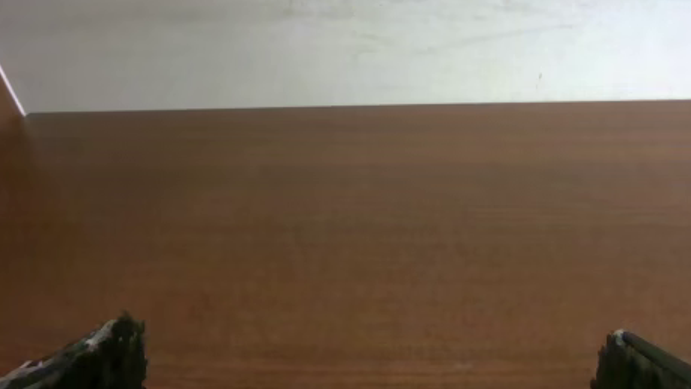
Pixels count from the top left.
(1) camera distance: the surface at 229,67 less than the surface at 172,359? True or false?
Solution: false
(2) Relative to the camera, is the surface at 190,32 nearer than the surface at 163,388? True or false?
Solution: false
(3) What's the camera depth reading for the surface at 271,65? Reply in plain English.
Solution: Roughly 62.0 cm.
